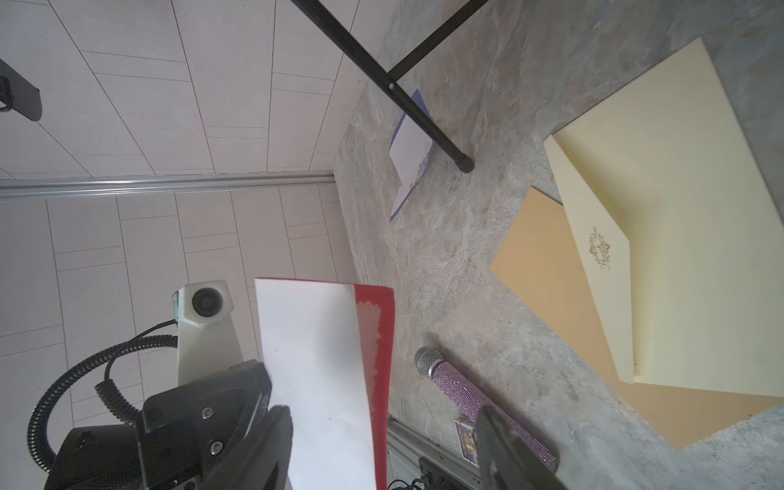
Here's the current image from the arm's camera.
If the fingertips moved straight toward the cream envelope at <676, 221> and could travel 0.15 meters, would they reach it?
no

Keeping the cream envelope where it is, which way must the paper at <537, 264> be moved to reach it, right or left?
right

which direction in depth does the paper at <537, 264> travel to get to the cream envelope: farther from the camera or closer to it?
closer

